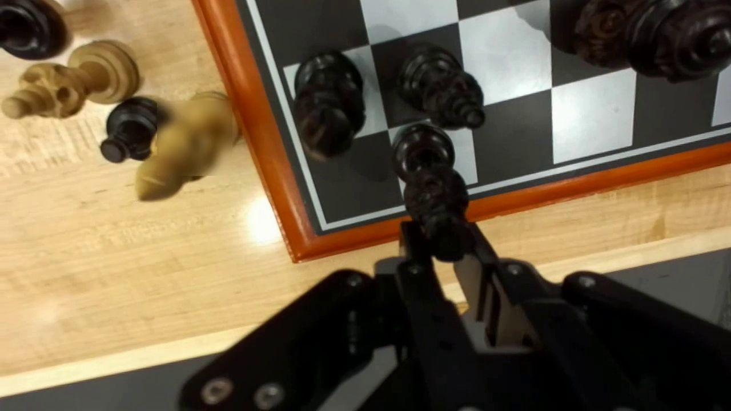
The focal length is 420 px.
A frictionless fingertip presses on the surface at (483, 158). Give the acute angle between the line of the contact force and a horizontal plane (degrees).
89 deg
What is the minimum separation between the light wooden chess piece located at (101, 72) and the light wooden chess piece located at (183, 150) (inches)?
0.7 inches
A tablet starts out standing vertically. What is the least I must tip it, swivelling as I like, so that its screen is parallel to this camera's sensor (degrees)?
62 deg
